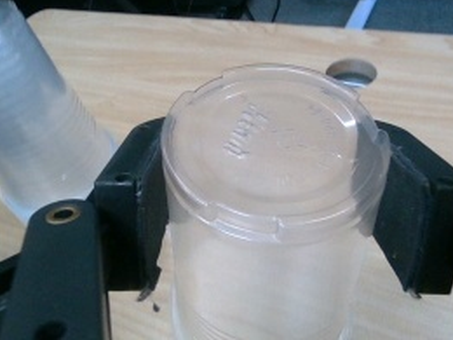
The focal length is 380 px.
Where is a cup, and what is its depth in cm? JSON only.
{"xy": [276, 145], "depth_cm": 8.9}
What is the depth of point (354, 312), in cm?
22.2
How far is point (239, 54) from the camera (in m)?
0.445
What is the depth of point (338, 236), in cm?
8.0
